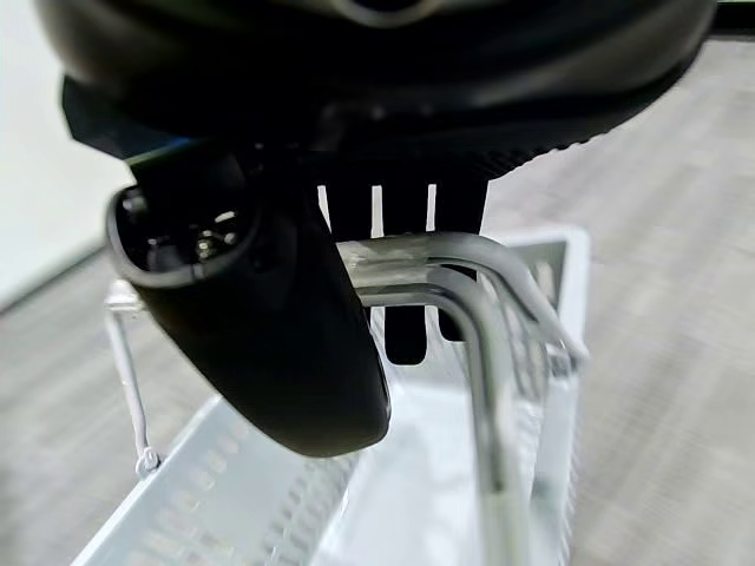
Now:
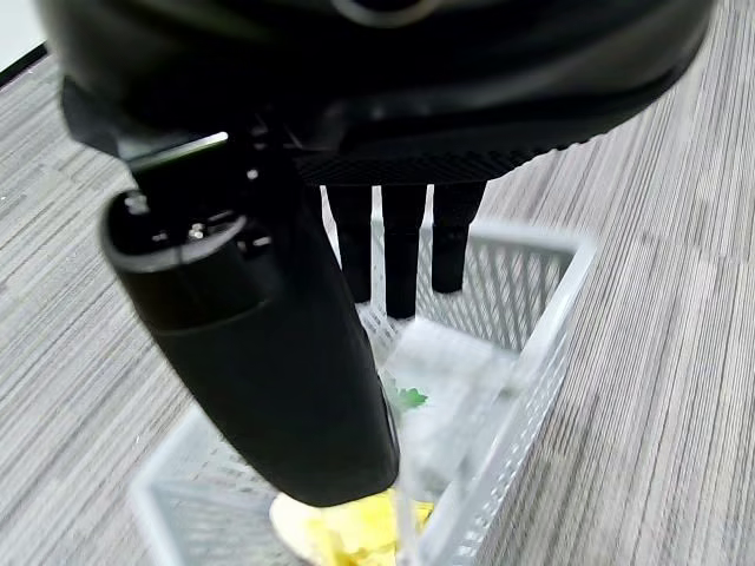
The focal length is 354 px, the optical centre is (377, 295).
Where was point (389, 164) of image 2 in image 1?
on the gripper
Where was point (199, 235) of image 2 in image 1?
moved
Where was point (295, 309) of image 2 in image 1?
on the gripper
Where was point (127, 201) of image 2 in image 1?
on the gripper
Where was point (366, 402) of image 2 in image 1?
on the gripper
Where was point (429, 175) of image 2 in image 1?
on the gripper
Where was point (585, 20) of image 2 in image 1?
on the gripper
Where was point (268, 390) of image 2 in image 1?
on the gripper
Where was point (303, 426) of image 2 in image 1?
on the gripper
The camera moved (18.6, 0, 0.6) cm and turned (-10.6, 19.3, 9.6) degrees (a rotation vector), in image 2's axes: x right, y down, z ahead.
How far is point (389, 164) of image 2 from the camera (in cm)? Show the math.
Same point in image 1: it moves with the camera, so can't triangulate
Estimated depth ≈ 6.8 cm
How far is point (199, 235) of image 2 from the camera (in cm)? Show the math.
Same point in image 1: it moved, so can't triangulate
Estimated depth ≈ 5.5 cm
